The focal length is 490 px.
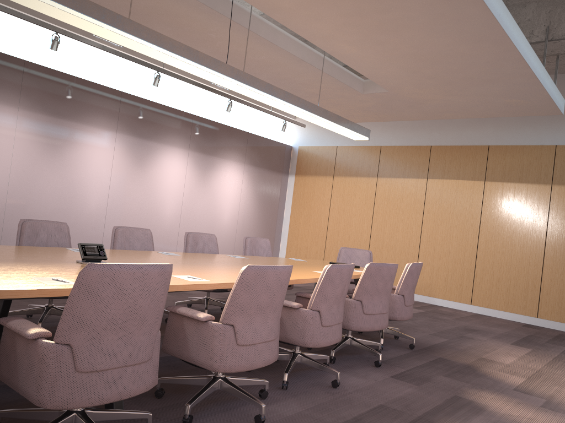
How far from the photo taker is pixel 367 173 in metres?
10.4

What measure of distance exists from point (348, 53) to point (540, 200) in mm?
4983

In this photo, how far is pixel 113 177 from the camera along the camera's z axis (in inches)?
319

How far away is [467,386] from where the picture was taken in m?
4.19

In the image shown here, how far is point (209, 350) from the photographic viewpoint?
109 inches

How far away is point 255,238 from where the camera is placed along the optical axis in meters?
6.79

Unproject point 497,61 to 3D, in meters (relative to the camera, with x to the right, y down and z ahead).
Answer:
(2.18, -1.53, 4.97)

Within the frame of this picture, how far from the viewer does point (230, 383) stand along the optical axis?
3.05 meters

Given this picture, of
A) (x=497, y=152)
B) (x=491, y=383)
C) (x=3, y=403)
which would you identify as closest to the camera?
(x=3, y=403)

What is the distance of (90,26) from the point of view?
11.1ft

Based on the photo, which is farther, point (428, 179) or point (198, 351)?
point (428, 179)

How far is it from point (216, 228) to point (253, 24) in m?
5.63

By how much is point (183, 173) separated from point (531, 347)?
6355mm

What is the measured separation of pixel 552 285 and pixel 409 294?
4.16m

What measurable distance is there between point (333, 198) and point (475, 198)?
307 centimetres

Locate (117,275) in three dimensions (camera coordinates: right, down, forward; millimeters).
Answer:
(-707, 273, 2094)

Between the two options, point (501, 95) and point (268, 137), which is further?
point (268, 137)

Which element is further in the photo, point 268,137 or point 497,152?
point 268,137

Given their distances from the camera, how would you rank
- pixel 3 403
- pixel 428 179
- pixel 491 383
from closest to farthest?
pixel 3 403 → pixel 491 383 → pixel 428 179

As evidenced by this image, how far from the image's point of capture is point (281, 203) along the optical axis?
456 inches

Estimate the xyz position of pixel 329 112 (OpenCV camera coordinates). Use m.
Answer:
(0.53, -1.13, 5.59)

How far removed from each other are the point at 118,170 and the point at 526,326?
7.13 m

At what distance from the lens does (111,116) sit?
7.98 m
